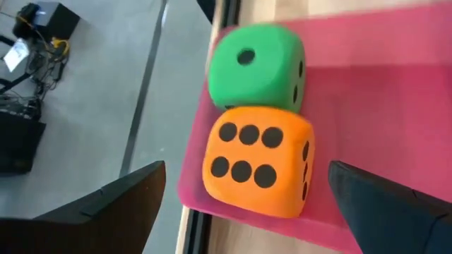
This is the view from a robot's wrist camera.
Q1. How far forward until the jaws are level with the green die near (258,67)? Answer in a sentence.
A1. In the gripper's forward direction, the gap from the tips to the green die near (258,67) measures 10.5 centimeters.

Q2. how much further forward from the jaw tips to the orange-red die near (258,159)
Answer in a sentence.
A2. The axial distance from the jaws to the orange-red die near (258,159) is 5.7 centimeters.

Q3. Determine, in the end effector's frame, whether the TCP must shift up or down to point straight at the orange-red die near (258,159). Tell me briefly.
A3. The gripper should go down.

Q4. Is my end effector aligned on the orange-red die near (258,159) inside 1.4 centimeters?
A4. no

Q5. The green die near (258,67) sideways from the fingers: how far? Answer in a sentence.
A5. The left/right gap between the gripper fingers and the green die near (258,67) measures 1.5 centimeters right.

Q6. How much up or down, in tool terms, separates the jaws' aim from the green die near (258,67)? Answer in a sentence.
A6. On the wrist cam picture, the green die near (258,67) is away from where the fingers aim, vertically, by 3.8 centimeters up.

